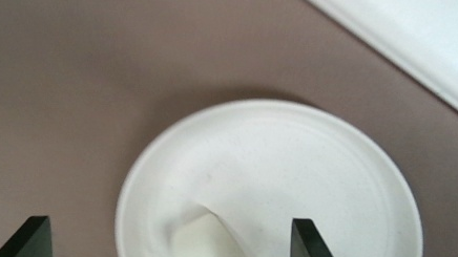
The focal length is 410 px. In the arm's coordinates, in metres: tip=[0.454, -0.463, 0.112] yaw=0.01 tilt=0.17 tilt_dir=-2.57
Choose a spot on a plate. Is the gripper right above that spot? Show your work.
Plate: at (262, 163)
Going straight down, the gripper lands at: (205, 151)
Error right in the picture ≈ 0.038 m
Error up in the picture ≈ -0.008 m
Picture right, in the arm's axes = (cos(yaw), sin(yaw)) = (cos(0.01), sin(0.01)) = (1.000, 0.010)
Picture up, in the arm's axes = (-sin(yaw), cos(yaw)) = (-0.010, 1.000)
Move = error right × picture right + error up × picture up = 0.038 × (1.000, 0.010) + (-0.008) × (-0.010, 1.000) = (0.038, -0.008) m
Goal = tip + move = (0.454, -0.463) + (0.038, -0.008) = (0.492, -0.471) m
Length of the move = √(0.038² + (-0.008)²) = 0.039 m
Lined up (within 0.02 m)? 0.039 ≥ 0.02, so no
